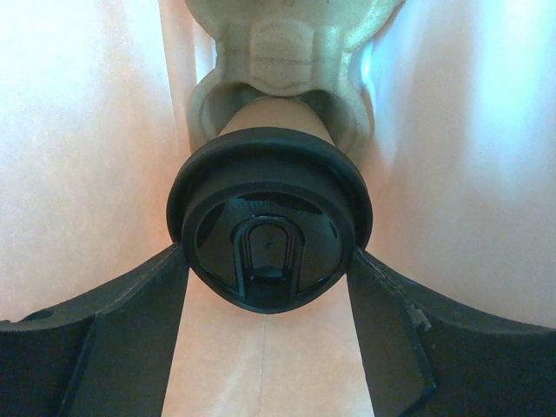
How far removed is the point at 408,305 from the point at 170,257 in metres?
0.082

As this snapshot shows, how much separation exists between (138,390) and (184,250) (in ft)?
0.179

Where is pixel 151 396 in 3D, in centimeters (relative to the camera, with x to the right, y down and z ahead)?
(-3.6, 5.6, 10.3)

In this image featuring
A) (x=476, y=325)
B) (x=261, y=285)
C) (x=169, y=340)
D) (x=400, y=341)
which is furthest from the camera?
(x=261, y=285)

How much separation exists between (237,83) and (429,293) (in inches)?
6.08

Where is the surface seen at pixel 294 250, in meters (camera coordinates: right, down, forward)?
(0.009, 0.016, 0.136)

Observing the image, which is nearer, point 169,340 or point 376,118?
point 169,340

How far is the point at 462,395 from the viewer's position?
63mm

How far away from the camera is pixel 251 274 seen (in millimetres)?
147

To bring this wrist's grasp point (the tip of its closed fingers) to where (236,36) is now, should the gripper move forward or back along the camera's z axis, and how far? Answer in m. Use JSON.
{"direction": "forward", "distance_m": 0.027}

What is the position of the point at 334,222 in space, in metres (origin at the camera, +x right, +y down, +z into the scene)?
(0.023, 0.004, 0.124)

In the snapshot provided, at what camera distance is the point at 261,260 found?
14.2 cm

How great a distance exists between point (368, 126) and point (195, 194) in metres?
0.135

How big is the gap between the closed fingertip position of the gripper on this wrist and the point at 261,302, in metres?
0.023

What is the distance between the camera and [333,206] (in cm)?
12.0

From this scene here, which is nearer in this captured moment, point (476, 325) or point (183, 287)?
point (476, 325)

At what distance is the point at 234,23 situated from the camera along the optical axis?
0.172m

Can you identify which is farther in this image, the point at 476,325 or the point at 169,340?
the point at 169,340

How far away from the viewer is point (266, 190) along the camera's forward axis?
0.380 feet

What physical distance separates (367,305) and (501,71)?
0.533 ft

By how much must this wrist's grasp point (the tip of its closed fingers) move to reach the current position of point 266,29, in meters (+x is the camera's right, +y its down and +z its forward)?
(-0.001, -0.109, 0.021)

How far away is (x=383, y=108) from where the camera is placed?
0.217 metres

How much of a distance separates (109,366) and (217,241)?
6.4 cm

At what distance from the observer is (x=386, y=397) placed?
98 mm

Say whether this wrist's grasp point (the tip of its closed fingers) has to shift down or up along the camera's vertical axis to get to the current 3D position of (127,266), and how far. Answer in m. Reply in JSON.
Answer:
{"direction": "down", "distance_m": 0.023}

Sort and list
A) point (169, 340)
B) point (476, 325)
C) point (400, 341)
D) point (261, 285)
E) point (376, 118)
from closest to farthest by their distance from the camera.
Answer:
point (476, 325)
point (400, 341)
point (169, 340)
point (261, 285)
point (376, 118)

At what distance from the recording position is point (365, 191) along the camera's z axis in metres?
0.133
